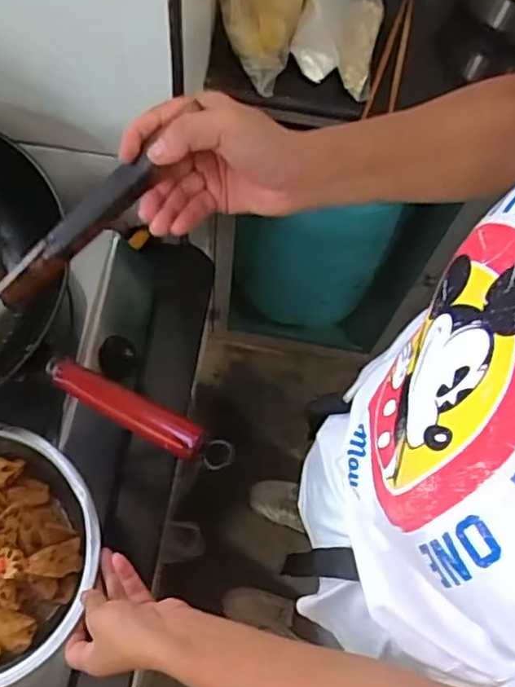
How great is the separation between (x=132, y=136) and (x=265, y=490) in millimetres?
1026

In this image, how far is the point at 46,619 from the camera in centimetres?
56.7

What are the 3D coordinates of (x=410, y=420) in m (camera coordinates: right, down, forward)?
(0.080, 0.041, 0.337)

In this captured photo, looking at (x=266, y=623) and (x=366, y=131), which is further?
(x=266, y=623)

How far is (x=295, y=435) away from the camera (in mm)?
1472

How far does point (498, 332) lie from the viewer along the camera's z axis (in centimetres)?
30.3

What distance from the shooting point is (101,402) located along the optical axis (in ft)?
1.74

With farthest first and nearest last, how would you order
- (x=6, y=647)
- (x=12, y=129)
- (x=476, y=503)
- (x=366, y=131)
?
1. (x=12, y=129)
2. (x=6, y=647)
3. (x=366, y=131)
4. (x=476, y=503)

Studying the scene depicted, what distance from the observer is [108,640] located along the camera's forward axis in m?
0.44

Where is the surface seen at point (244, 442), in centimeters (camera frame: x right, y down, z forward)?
(-3.1, 22.8, 143.7)

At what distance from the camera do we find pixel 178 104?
440 millimetres

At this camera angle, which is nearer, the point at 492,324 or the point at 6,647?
the point at 492,324

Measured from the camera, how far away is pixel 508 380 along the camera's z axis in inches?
11.36

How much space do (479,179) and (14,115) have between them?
482 millimetres

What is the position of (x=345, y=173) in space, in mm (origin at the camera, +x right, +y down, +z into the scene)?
(57, -111, 446)

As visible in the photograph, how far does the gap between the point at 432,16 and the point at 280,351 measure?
0.78 m

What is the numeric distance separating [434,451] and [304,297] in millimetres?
1014

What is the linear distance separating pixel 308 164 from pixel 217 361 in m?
1.03

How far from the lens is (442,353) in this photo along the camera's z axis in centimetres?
33.2

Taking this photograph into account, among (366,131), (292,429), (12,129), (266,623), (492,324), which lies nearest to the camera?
(492,324)

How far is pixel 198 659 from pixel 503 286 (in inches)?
12.19

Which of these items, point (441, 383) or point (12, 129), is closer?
point (441, 383)

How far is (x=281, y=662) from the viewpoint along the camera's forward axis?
1.339 feet
